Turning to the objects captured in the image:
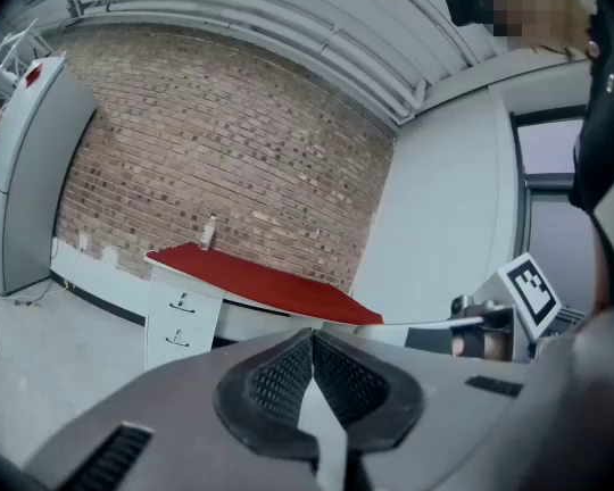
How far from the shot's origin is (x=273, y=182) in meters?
1.248

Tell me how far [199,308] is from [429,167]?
1.873m

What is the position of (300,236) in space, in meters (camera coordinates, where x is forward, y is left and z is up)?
(1.386, 0.051, 0.069)

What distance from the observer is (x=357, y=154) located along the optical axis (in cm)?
148.2

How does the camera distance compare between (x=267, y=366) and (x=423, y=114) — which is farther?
(x=423, y=114)

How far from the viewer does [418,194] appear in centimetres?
125.4

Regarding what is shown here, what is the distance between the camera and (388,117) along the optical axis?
1515 mm

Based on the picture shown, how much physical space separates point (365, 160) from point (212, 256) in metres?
1.557

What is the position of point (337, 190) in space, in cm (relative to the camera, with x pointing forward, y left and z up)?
(145.2, -26.4, 48.6)

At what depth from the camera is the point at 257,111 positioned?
1.116 meters

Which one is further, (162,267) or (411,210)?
(411,210)

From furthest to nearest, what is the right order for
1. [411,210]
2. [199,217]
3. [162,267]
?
[411,210] → [199,217] → [162,267]

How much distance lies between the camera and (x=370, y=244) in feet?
5.291

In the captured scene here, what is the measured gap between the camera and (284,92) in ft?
3.807

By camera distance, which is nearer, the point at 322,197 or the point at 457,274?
the point at 457,274

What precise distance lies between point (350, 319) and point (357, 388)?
0.852 metres

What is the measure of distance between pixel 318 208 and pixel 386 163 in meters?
0.957

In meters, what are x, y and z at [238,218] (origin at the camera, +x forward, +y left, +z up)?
(1.191, 0.499, 0.194)

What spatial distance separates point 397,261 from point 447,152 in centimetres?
101.1

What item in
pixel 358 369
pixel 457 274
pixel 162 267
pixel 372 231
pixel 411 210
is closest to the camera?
pixel 358 369

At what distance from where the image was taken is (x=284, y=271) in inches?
54.08

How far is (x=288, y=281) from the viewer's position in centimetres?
111.9

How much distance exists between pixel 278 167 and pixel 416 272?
1.298m
